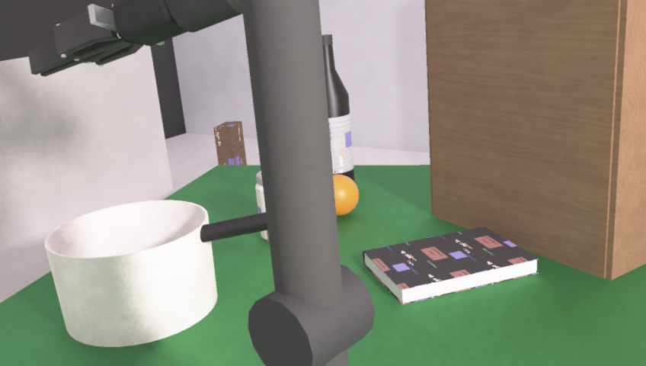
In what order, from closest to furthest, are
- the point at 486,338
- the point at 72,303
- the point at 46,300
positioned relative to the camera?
the point at 486,338, the point at 72,303, the point at 46,300

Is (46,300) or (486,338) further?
(46,300)

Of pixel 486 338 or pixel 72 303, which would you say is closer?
pixel 486 338

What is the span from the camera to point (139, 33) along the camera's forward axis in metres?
0.527

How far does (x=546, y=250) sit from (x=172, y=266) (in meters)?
0.505

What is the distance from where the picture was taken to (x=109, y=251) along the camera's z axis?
88.4 cm

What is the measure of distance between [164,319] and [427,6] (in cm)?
59.8

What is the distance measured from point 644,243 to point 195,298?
58.2 centimetres

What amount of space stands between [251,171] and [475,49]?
682 mm

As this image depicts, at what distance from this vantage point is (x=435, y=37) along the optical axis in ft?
3.154

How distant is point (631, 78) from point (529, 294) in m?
0.284

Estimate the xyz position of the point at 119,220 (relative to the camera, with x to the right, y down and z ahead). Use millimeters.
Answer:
(-288, 53, 884)

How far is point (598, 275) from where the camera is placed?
804mm

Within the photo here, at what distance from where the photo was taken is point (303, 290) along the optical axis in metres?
0.396

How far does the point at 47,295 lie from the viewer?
2.910ft

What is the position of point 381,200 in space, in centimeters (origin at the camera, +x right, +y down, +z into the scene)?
(10.8, 3.3, 116.0)

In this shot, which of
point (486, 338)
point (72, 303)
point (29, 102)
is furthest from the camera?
point (29, 102)

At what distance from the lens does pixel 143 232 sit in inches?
35.39

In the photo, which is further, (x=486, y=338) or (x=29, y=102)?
(x=29, y=102)

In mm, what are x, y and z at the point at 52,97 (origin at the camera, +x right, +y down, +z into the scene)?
(-506, -159, 1171)

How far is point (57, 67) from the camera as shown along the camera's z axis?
0.588 metres

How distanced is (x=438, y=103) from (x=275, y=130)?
66.2 centimetres

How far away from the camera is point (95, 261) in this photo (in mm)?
701
